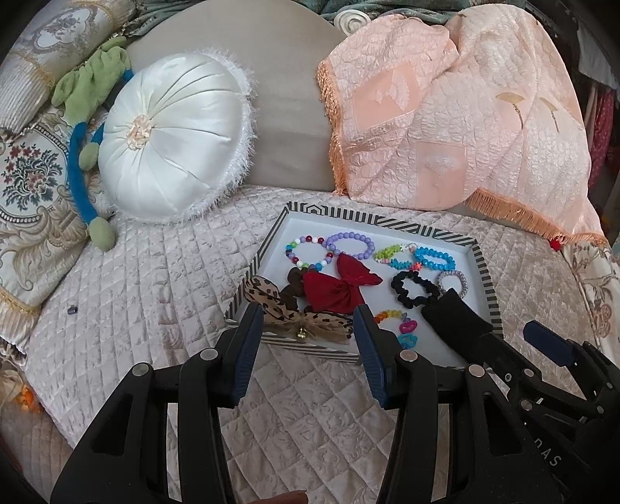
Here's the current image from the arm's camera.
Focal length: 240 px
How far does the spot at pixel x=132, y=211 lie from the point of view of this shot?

38.3 cm

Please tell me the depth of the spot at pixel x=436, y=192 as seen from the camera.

41.1 cm

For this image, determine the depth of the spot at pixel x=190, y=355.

23.9 cm

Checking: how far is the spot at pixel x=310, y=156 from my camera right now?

47.9 cm

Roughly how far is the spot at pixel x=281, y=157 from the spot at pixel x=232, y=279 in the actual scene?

30.6 cm

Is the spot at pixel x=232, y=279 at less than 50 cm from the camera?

yes

